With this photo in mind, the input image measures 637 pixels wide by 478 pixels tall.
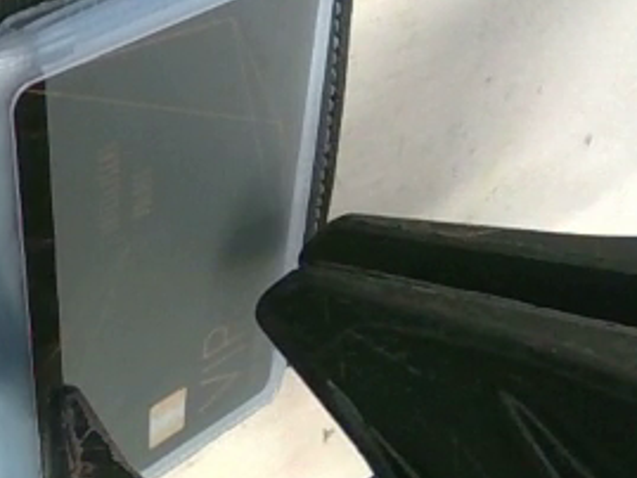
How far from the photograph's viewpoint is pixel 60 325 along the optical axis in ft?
0.47

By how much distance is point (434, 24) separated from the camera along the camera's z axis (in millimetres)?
208

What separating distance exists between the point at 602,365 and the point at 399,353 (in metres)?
0.03

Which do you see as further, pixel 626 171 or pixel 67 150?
pixel 626 171

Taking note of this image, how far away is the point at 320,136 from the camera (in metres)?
0.18

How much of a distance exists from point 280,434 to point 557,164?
0.11 m

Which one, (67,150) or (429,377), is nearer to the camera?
(67,150)

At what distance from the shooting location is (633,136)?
13.00 inches

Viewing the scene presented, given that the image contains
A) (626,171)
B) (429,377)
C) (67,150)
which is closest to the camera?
(67,150)

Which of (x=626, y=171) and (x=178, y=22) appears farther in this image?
(x=626, y=171)

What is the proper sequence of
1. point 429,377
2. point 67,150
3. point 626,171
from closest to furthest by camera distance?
point 67,150, point 429,377, point 626,171

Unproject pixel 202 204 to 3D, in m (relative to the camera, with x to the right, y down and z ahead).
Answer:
(-0.018, -0.005, 0.159)

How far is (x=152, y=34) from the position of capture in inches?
5.28

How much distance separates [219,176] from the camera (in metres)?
0.16

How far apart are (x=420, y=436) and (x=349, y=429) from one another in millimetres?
11

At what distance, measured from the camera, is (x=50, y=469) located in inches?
4.28

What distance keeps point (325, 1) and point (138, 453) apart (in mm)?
82

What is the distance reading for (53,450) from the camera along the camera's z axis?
0.11 m

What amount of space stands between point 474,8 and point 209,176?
3.26 inches

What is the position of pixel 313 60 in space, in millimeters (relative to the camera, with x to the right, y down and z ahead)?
(-1, -28, 169)

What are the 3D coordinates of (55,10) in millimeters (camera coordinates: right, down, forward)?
(-32, -28, 124)

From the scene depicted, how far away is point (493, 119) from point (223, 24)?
11.7 cm

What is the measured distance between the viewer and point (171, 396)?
17.9cm
